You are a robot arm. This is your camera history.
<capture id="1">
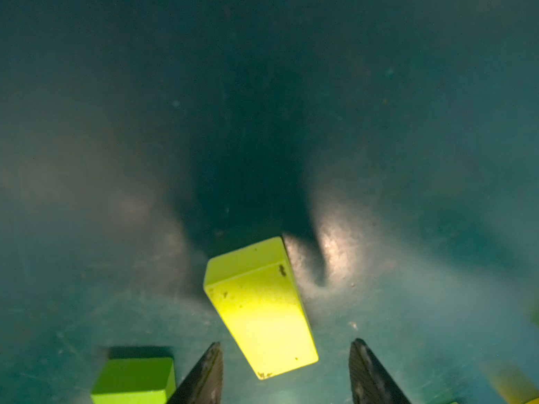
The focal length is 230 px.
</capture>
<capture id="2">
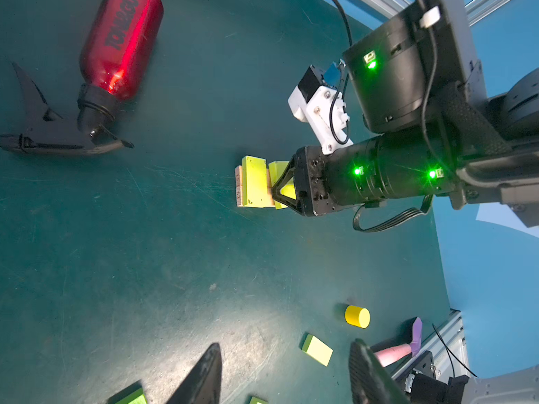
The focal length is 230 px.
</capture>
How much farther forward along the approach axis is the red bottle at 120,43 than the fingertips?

Still 7.9 in.

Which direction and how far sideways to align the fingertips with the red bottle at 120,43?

It comes to 5.9 in to the left.

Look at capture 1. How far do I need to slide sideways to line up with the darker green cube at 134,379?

Just about 2.7 in to the left.

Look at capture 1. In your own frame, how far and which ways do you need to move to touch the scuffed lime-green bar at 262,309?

The scuffed lime-green bar at 262,309 is 0.3 in to the left, 0.7 in up and 0.1 in forward.

